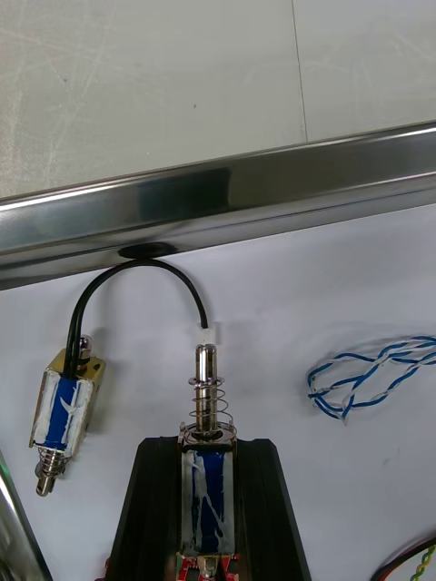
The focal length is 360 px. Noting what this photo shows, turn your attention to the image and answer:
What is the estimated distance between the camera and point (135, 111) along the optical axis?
10.4cm

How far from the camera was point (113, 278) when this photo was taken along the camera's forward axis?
114 millimetres

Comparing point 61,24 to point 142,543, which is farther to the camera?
point 61,24

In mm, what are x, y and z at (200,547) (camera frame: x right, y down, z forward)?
(-2, 65, 87)

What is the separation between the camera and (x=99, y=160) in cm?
10.7

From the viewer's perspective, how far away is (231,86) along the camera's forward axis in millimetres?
104

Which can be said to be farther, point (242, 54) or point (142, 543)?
point (242, 54)

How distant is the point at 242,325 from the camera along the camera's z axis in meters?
0.12

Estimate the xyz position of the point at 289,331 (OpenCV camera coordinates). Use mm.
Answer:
(28, 17, 124)

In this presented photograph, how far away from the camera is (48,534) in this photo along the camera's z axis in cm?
13.8

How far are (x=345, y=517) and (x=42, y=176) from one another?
0.570ft

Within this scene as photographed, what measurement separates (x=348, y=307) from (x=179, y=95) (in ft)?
0.29

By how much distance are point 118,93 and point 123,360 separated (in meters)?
0.08

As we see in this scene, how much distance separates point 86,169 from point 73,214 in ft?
0.11

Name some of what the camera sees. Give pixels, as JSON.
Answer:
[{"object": "looping black cable", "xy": [150, 262]}]

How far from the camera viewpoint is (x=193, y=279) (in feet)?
0.38

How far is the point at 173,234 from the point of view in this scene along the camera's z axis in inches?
3.74

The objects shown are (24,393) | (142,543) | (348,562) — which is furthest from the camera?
(348,562)
